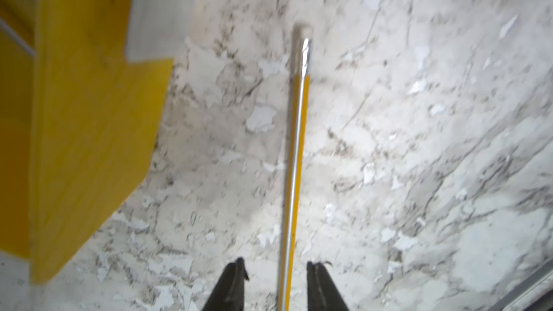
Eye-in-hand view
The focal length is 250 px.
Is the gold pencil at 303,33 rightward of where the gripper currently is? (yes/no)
yes
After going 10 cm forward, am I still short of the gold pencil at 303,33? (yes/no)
no
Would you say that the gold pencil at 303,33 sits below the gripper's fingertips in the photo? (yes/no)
no
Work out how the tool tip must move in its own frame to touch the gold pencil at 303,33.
right by 1.4 cm, up by 7.3 cm and forward by 6.0 cm
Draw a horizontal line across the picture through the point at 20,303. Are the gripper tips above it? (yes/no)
yes
